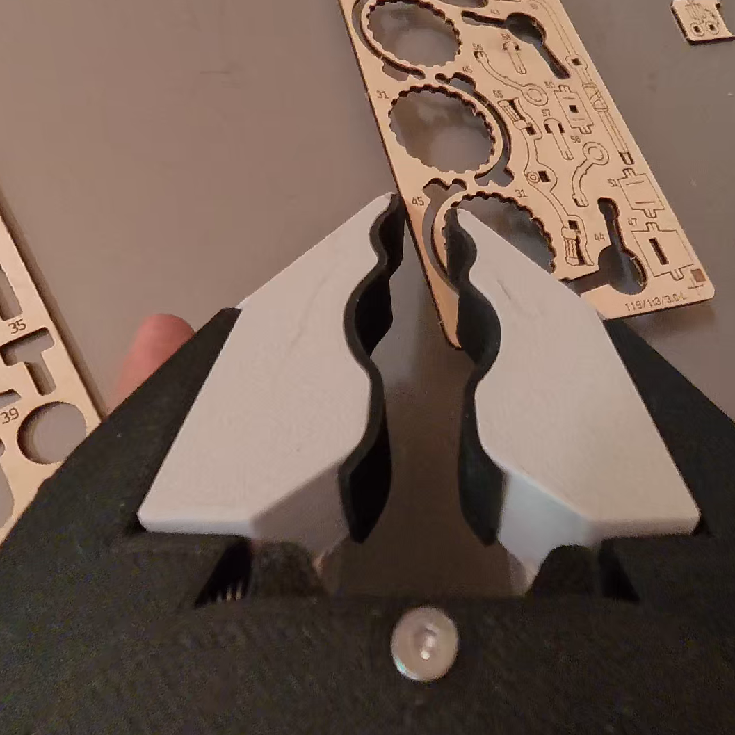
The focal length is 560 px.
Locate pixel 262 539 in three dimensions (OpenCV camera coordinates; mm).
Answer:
(-11, 18, 70)

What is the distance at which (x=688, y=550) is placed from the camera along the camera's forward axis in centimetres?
6.3

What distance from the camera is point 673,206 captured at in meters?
0.193

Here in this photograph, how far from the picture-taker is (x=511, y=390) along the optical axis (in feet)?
0.266

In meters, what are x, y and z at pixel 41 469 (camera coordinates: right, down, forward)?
(-0.074, 0.021, 0.149)

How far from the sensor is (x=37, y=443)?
150 millimetres

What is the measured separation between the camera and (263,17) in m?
0.176

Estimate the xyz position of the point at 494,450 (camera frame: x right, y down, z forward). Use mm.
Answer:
(17, 10, 74)

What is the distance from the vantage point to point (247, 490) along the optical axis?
2.90 inches

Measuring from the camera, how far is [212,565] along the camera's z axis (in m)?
0.067

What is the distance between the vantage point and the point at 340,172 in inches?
6.82

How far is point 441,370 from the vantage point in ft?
0.558
